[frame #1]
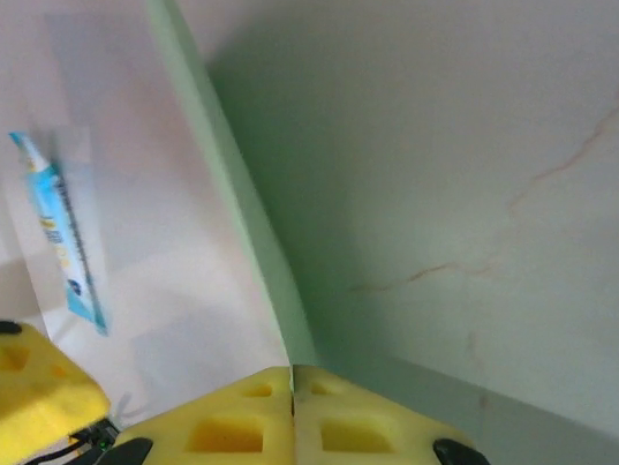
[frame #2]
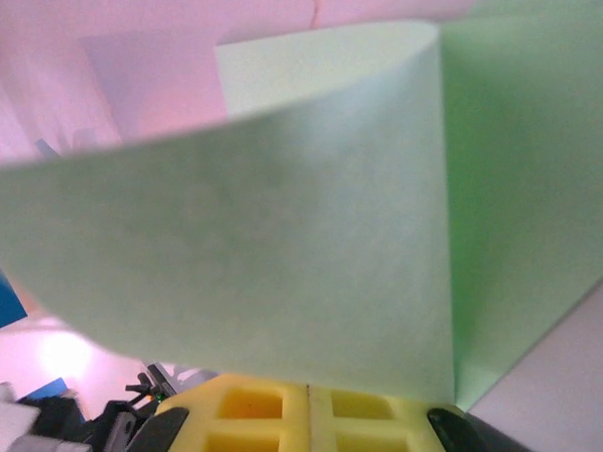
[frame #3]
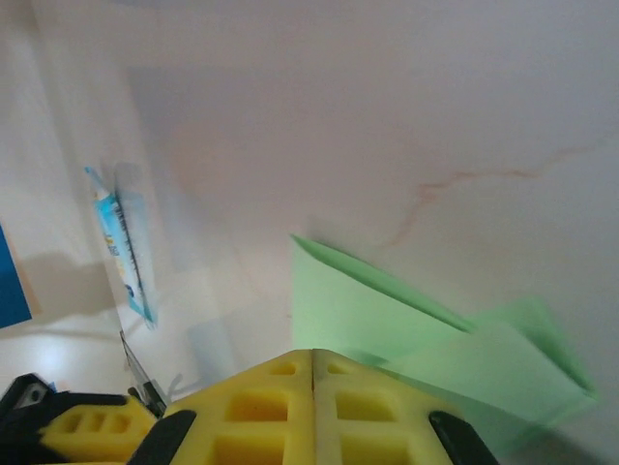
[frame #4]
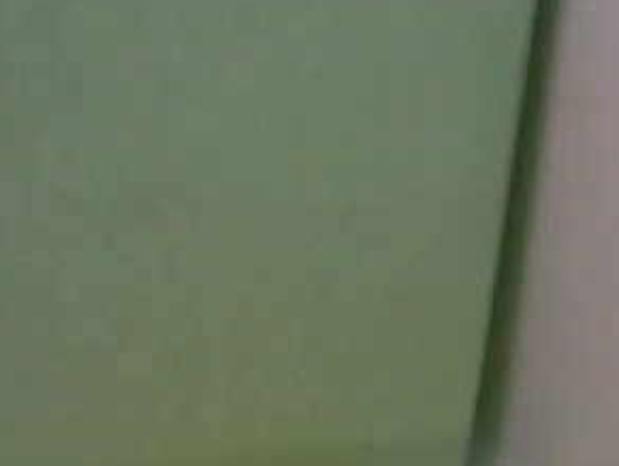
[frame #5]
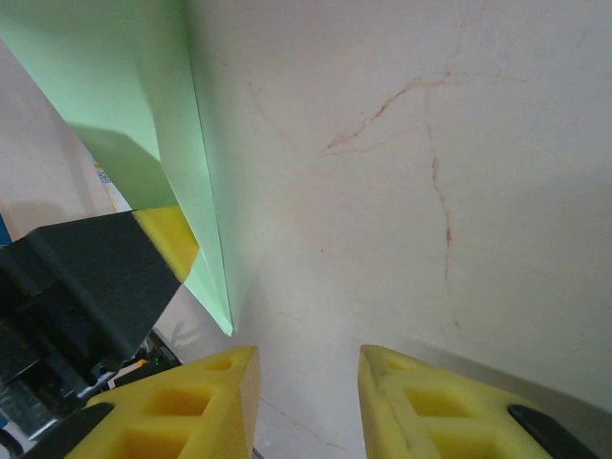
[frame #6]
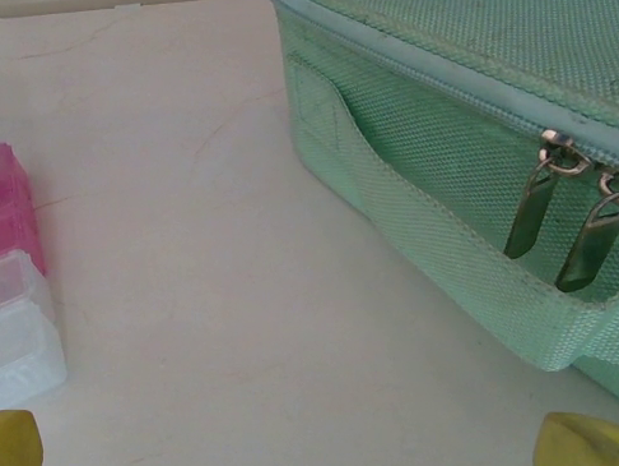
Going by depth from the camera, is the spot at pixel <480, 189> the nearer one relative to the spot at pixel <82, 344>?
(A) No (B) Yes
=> (B)
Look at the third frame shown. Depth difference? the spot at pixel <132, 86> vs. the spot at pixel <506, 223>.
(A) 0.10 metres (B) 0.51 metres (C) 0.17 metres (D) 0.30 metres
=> (C)
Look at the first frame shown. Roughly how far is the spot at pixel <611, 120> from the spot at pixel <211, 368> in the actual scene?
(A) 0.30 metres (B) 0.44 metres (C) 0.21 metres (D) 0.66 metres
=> (C)
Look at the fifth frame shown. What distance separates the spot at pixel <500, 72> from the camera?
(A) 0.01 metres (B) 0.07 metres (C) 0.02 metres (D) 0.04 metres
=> (B)
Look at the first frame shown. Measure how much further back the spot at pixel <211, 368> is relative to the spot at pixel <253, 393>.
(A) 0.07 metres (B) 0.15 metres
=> (B)
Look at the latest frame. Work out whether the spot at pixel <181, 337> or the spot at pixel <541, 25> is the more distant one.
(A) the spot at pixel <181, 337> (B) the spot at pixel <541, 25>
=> (A)
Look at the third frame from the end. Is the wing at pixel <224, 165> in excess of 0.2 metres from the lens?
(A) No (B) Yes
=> (A)
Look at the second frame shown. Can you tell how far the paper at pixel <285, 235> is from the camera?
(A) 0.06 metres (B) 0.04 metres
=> (A)
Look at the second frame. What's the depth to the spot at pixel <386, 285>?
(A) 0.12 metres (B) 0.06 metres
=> (B)
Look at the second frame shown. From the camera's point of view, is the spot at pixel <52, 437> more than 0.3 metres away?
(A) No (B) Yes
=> (A)
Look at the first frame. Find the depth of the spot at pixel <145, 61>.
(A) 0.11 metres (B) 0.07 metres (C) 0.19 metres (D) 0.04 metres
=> (C)
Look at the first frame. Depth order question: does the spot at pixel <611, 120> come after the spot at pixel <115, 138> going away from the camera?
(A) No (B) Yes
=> (A)
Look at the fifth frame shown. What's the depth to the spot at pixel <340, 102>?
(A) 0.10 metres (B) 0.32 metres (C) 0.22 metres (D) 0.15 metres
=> (A)
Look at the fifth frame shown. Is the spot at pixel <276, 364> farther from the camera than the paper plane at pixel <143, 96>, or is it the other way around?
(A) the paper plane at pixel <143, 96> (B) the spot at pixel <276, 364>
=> (B)
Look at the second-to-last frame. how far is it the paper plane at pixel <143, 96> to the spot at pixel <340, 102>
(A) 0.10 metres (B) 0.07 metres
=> (A)
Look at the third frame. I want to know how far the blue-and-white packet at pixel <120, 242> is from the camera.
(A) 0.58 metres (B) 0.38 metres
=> (B)
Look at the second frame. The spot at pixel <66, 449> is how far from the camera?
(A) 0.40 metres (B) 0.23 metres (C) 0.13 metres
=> (C)
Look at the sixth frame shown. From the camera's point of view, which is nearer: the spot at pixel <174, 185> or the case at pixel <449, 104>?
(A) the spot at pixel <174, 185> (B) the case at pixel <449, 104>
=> (B)
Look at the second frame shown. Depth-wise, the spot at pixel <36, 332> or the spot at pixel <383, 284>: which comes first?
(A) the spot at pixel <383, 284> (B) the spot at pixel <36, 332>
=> (A)
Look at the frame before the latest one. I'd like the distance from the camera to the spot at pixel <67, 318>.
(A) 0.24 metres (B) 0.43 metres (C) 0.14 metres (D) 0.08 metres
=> (C)
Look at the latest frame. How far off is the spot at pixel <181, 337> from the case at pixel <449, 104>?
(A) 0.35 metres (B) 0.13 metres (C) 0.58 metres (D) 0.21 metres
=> (B)
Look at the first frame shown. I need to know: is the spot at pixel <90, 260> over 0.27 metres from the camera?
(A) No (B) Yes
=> (B)
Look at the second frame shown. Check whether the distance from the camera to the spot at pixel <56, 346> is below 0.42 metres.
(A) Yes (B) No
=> (B)
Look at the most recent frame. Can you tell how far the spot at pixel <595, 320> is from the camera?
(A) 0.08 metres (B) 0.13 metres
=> (B)
